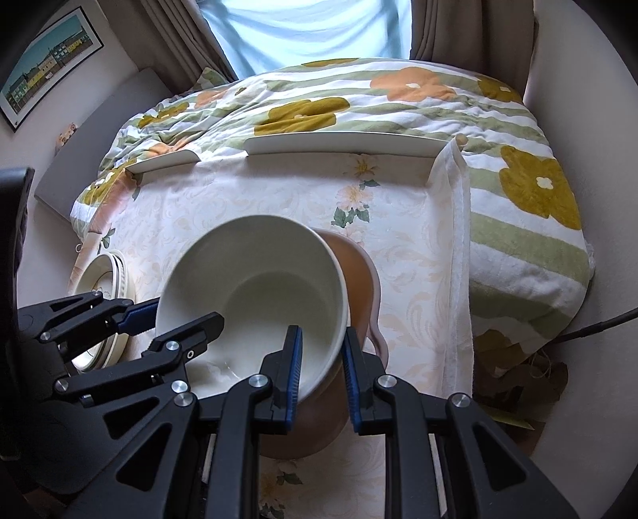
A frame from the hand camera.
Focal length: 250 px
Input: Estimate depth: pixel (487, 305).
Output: Its depth is about 37.8 cm.
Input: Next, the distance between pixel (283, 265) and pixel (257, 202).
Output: Close to 14.8 cm.
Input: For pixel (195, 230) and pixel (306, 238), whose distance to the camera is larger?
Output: Pixel (195, 230), by depth.
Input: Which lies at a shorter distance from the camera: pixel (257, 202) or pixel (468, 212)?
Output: Pixel (468, 212) is closer to the camera.
